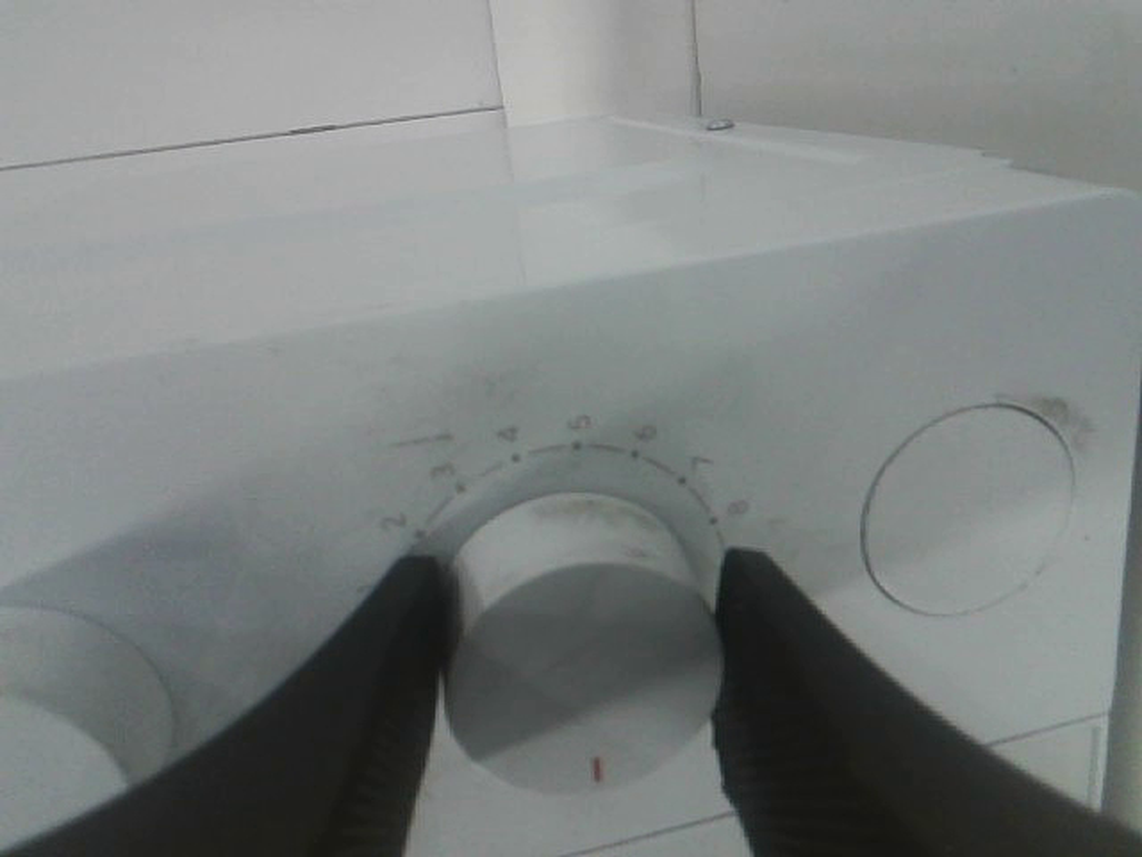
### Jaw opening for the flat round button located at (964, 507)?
0.036 meters

